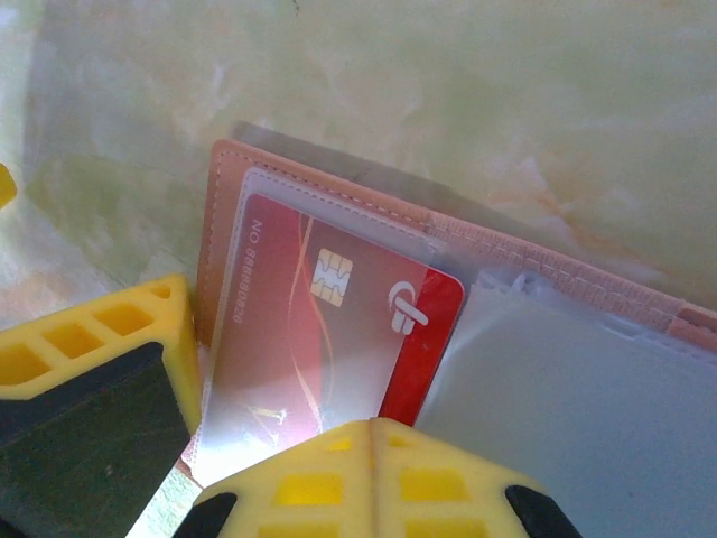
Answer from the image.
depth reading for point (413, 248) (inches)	3.4
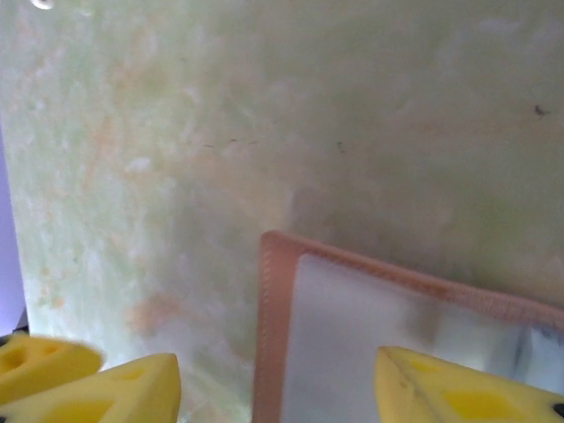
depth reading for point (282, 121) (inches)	5.5
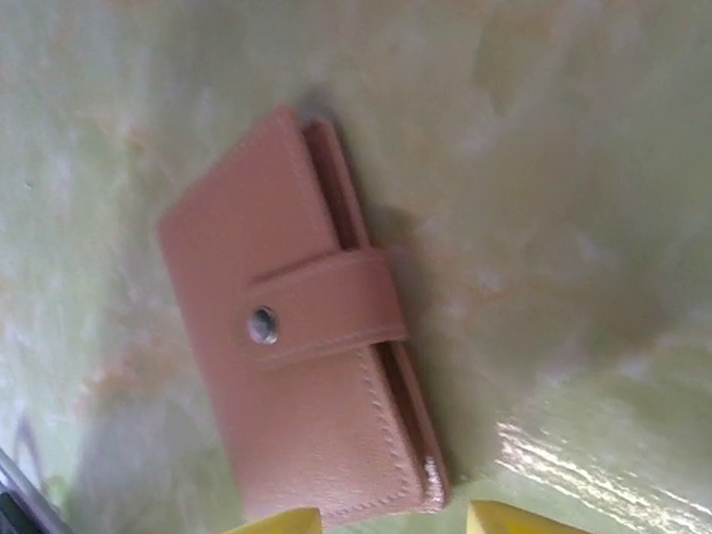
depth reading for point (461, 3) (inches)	5.2
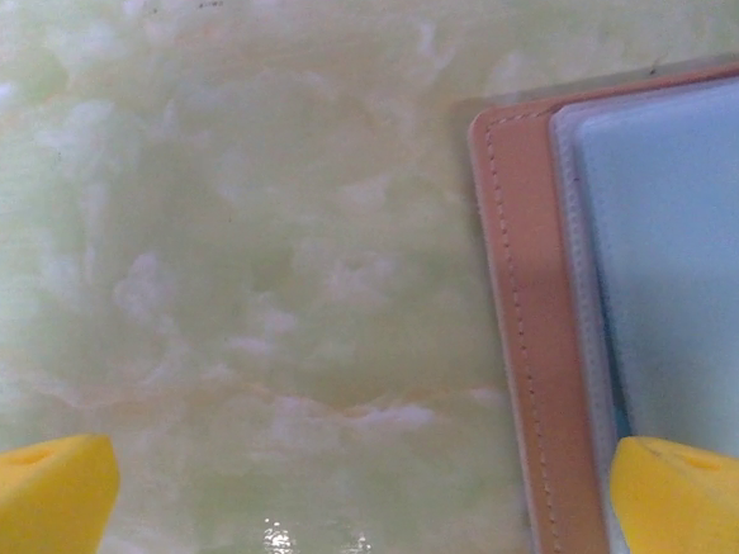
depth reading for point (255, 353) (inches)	4.3
